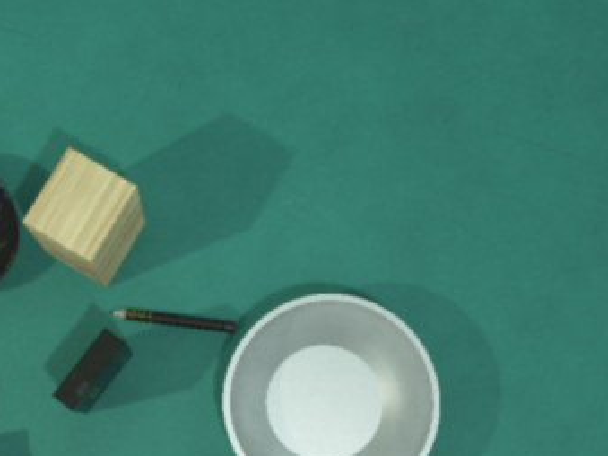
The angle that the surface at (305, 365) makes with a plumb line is 90 degrees.
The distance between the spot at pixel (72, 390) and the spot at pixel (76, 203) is 0.112 m.
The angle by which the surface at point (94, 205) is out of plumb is 90 degrees.
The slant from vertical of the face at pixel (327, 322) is 45 degrees.
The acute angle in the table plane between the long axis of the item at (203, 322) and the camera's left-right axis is 6 degrees.
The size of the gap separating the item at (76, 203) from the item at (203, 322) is 0.017 m.
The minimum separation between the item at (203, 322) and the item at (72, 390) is 0.015 m.
